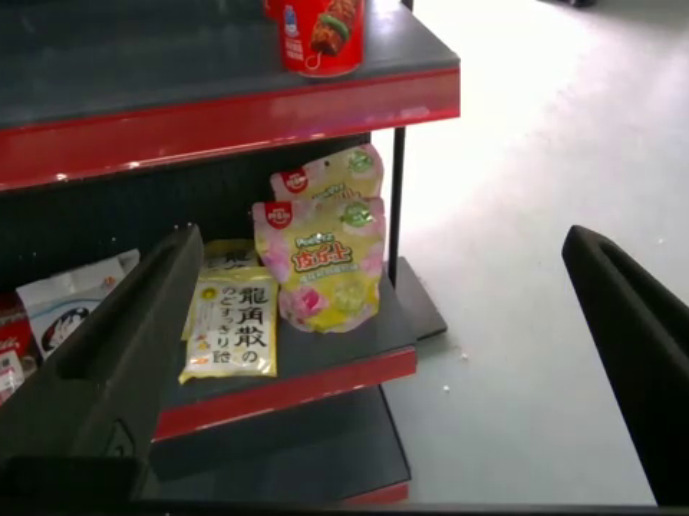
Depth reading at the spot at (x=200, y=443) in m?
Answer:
Around 1.04 m
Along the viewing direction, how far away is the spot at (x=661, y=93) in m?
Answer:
Around 2.35 m
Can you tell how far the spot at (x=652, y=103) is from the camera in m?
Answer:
Around 2.29 m
